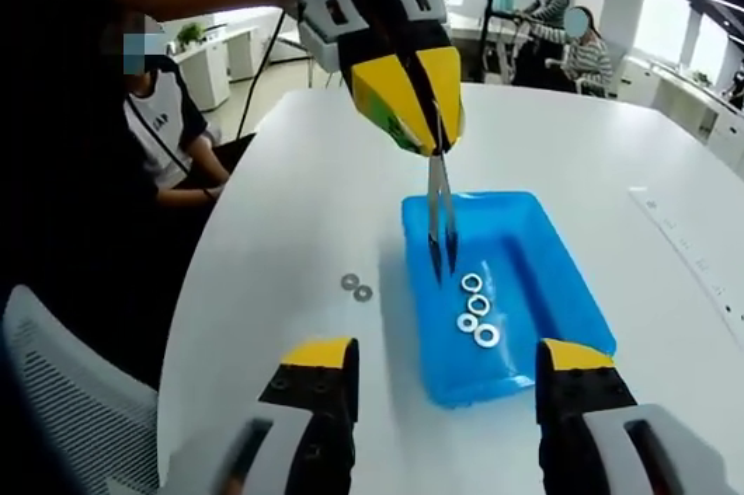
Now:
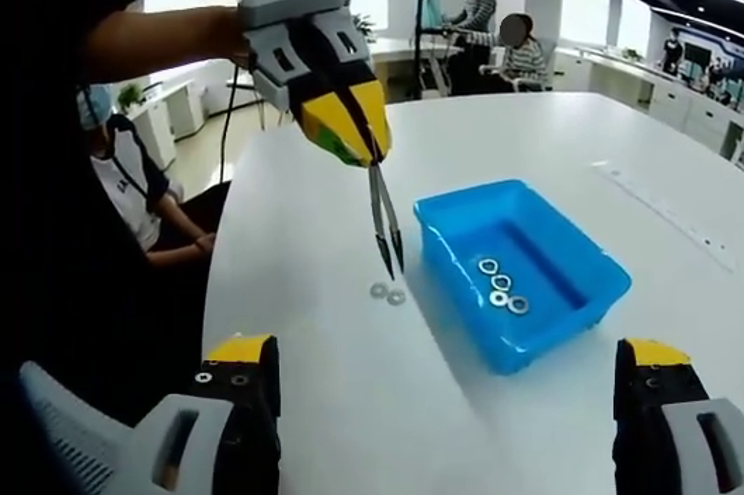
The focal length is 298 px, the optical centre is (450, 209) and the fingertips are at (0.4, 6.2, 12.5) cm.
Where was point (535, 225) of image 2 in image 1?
[538, 249]
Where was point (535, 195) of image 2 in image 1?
[544, 216]
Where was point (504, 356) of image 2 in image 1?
[447, 389]
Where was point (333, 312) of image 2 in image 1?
[300, 294]
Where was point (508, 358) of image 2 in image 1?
[451, 392]
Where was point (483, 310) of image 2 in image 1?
[444, 332]
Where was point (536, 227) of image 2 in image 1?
[538, 252]
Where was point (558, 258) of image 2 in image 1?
[549, 293]
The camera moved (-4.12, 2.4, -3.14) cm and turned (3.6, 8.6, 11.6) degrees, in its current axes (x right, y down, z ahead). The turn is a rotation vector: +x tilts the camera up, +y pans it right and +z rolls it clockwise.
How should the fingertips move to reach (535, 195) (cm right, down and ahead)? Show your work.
In image 1: (544, 216)
Lens distortion: small
With the camera's turn undone = (544, 216) rotated by (-3.6, -8.6, -11.6) degrees = (498, 220)
Parallax in x = 498 − 535 = -37 px
Pixels from centre = 498 − 450 = 48 px
Depth = (focal length × move right − pixels from centre × move ahead) / parallax = (298 × (-4.12) − 48 × (-3.14)) / (-37) = (-1227.76 − (-150.72)) / (-37) = -1077.04 / (-37) = 29.1 cm
Right of the camera ≈ 8.6 cm
Down from the camera ≈ -1.4 cm
From the fingertips = (right, down, depth) − fingertips = (8.6, -1.4, 29.1) − (0.4, 6.2, 12.5) = (8.2, -7.6, 16.6) cm
If I closed now, would that point be between the fingertips? no
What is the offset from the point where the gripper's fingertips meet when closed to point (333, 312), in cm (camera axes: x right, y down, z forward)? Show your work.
In image 1: (300, 294)
Lens distortion: too large to triangulate
Depth ≈ 22.8 cm
Right of the camera ≈ -9.9 cm
Down from the camera ≈ 8.7 cm
From the fingertips = (right, down, depth) − fingertips = (-9.9, 8.7, 22.8) − (0.4, 6.2, 12.5) = (-10.3, 2.5, 10.3) cm
If I closed now, would that point be between the fingertips? no
